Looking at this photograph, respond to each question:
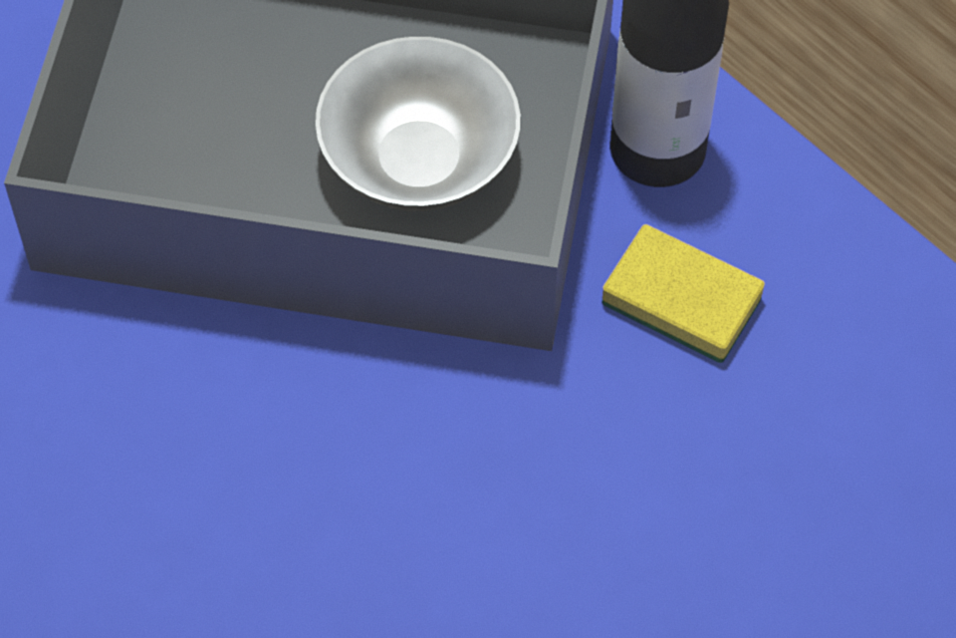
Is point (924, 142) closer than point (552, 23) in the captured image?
No

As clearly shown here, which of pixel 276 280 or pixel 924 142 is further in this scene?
pixel 924 142

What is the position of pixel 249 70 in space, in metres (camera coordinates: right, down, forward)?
(-0.182, -0.198, 1.895)

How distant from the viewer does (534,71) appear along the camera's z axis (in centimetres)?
189.6

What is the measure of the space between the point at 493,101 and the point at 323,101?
0.436ft

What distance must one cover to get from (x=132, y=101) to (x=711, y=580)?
1.962ft

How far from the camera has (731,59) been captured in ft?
8.165

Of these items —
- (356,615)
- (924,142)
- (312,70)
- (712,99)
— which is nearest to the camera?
(356,615)

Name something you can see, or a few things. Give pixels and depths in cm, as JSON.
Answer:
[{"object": "bowl", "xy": [417, 123], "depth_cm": 186.5}]

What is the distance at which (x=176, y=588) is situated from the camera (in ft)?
5.493

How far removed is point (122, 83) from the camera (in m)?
1.888

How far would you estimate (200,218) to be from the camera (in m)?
1.695

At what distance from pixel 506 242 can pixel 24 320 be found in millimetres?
367

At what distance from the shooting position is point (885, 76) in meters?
2.285

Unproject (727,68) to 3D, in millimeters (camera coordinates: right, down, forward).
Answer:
(262, -263, 2506)

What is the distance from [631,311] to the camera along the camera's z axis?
1.774 m

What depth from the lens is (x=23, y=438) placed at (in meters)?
1.733

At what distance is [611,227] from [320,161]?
0.233 m
